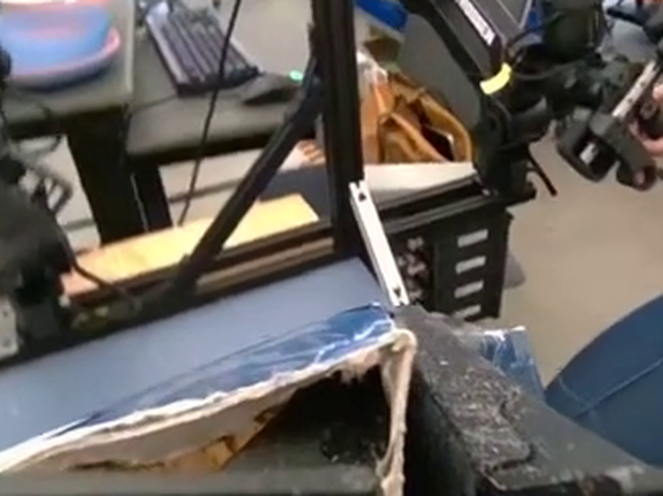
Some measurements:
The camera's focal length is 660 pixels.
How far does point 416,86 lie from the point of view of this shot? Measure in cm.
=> Approx. 143.8cm.
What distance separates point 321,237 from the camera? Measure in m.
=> Approx. 0.855m.
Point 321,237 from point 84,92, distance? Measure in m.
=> Approx. 0.424m.
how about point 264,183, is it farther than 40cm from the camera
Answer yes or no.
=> Yes.
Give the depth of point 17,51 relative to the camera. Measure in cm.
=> Approx. 96.2cm.
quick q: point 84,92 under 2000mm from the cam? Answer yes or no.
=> Yes.
